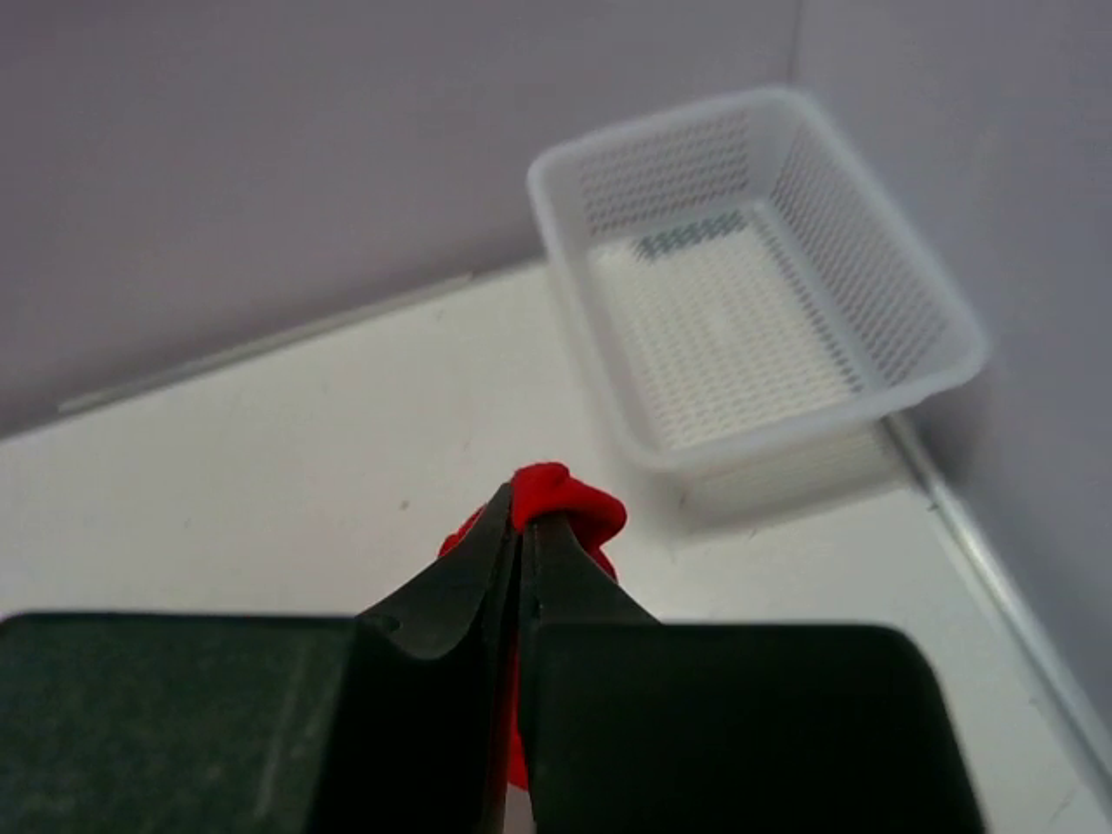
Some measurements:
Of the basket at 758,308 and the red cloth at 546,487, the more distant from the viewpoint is the basket.
